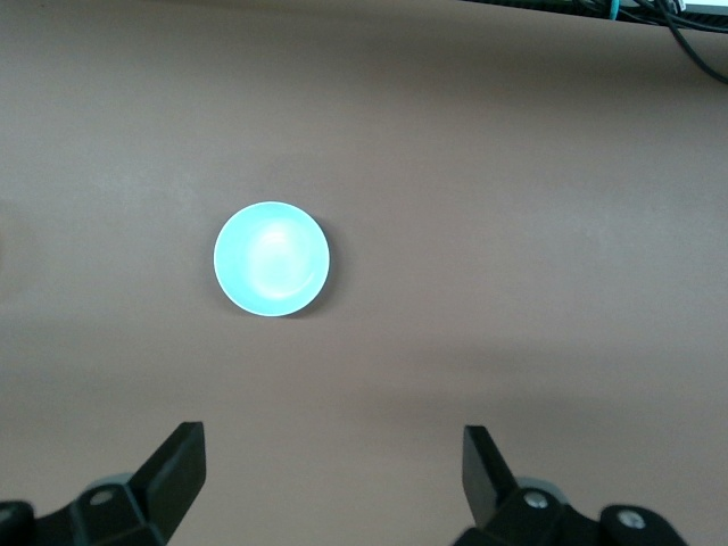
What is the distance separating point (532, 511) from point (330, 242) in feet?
1.38

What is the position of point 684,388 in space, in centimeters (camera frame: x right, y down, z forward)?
(37.7, 13.5, 51.8)

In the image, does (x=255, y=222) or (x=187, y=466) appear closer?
(x=187, y=466)

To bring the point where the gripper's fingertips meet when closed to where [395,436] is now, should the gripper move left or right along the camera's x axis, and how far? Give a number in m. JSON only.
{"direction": "right", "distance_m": 0.044}

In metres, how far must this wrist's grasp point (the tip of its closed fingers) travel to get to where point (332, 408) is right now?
0.35

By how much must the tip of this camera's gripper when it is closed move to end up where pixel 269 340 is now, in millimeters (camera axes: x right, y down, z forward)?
(-101, 15, 338)

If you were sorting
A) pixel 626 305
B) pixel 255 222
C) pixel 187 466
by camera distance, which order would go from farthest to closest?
pixel 626 305, pixel 255 222, pixel 187 466

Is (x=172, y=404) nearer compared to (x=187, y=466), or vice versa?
(x=187, y=466)

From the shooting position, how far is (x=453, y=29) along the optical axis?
19.82 inches

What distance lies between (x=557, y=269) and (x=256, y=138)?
37.9 centimetres

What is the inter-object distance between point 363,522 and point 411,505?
0.06 metres

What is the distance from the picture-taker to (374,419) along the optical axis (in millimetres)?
506

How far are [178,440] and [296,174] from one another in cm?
40.4

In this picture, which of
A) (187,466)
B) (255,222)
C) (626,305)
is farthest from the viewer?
(626,305)

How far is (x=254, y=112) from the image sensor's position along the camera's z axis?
1.633 ft

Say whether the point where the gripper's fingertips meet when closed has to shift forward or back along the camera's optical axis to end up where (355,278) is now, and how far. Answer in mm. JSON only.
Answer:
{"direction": "forward", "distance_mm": 341}

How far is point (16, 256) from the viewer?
48.9cm

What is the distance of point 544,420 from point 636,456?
0.12 metres

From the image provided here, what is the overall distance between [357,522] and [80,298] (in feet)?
1.33

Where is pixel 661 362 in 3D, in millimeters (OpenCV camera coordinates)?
(349, 104, 517)

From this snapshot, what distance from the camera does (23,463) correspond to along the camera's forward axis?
1.614 feet

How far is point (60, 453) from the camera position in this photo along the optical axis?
0.49 meters

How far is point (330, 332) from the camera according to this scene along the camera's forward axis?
0.50 metres

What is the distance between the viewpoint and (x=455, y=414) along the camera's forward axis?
509 mm

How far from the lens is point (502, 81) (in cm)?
50.7

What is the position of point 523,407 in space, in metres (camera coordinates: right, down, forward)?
(0.183, 0.155, 0.512)

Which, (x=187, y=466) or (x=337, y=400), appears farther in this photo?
(x=337, y=400)
